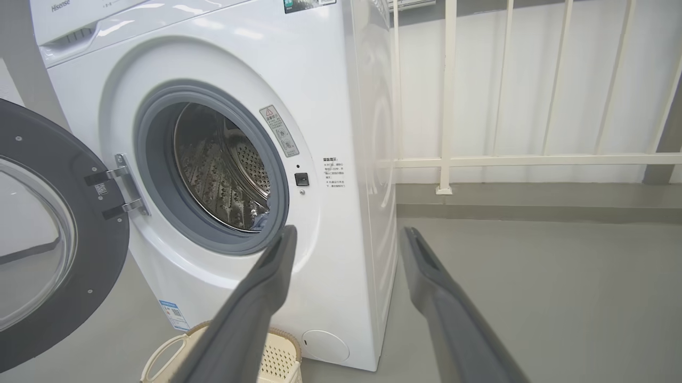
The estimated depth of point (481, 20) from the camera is 102.1 centimetres.
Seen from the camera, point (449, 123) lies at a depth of 113.8 centimetres.
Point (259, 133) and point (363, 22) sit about 21.7 centimetres from each other.
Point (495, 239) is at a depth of 100.2 centimetres.
